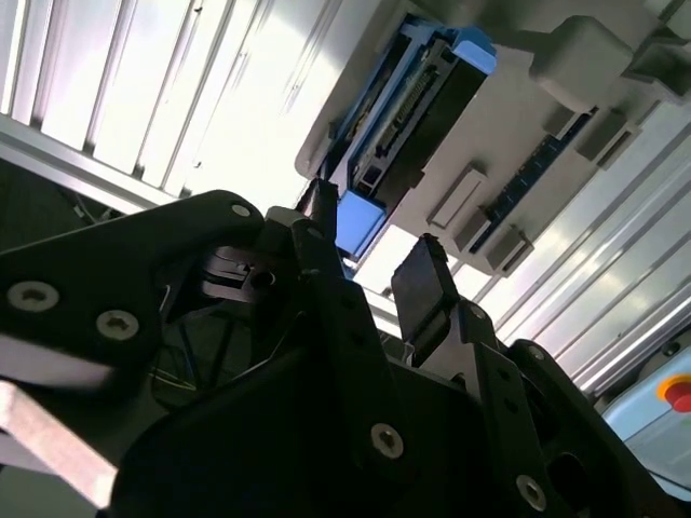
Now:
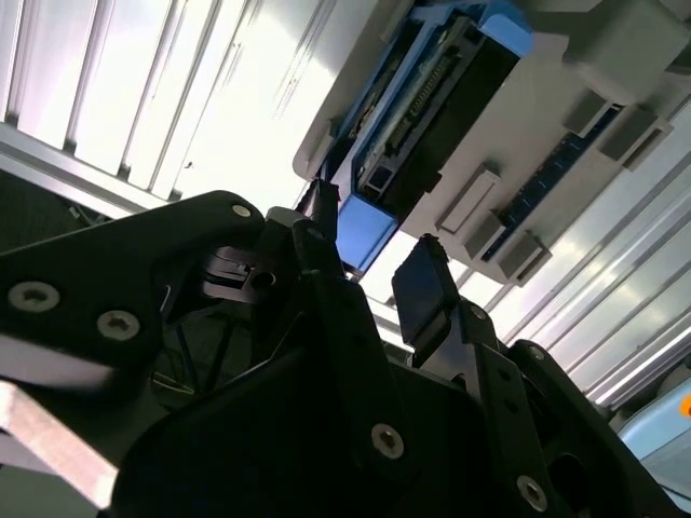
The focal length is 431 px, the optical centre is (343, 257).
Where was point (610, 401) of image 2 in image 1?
[594, 388]
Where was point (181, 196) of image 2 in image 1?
[189, 195]
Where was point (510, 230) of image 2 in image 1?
[495, 224]
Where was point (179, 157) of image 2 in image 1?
[190, 157]
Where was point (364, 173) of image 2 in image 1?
[358, 171]
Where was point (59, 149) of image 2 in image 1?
[79, 150]
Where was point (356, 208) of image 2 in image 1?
[351, 202]
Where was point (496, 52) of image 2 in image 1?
[467, 70]
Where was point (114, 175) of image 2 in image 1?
[130, 174]
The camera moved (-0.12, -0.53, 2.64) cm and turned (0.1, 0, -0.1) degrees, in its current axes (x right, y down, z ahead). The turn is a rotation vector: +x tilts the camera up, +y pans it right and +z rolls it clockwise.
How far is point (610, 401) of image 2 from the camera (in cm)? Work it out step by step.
Match in image 1: (594, 388)
Lens distortion: small
Without the rotation = (594, 388) rotated by (-0.1, 0, 0.1) degrees = (594, 389)
Parallax in x = 594 − 610 = -16 px
Pixels from centre = 594 − 343 = 251 px
Depth = (focal length × move right − pixels from centre × move ahead) ÷ parallax = (431 × (-0.12) − 251 × 2.64) ÷ (-16) = (-51.72 − 662.64) ÷ (-16) = -714.36 ÷ (-16) = 44.6 cm
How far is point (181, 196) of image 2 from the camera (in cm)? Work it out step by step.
Match in image 1: (189, 195)
Lens distortion: small
Without the rotation = (189, 195) rotated by (-0.1, 0, 0.1) degrees = (189, 195)
Parallax in x = 189 − 181 = 8 px, too small to triangulate
Estimated depth ≈ 33.0 cm
